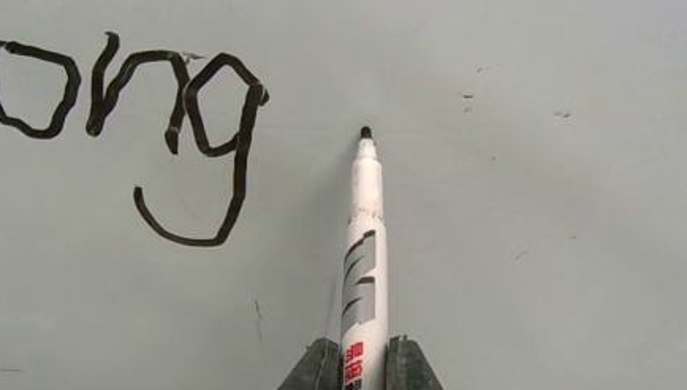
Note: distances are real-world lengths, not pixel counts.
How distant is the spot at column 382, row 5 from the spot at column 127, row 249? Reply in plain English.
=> Between the spot at column 127, row 249 and the spot at column 382, row 5, the distance is 11 cm.
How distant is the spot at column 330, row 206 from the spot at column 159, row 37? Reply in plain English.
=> Between the spot at column 159, row 37 and the spot at column 330, row 206, the distance is 6 cm.
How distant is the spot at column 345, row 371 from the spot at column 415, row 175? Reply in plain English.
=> Between the spot at column 415, row 175 and the spot at column 345, row 371, the distance is 8 cm.
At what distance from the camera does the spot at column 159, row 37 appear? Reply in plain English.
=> The spot at column 159, row 37 has a depth from the camera of 18 cm.
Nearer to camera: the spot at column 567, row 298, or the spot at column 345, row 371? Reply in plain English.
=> Of the spot at column 567, row 298 and the spot at column 345, row 371, the camera is closer to the spot at column 345, row 371.
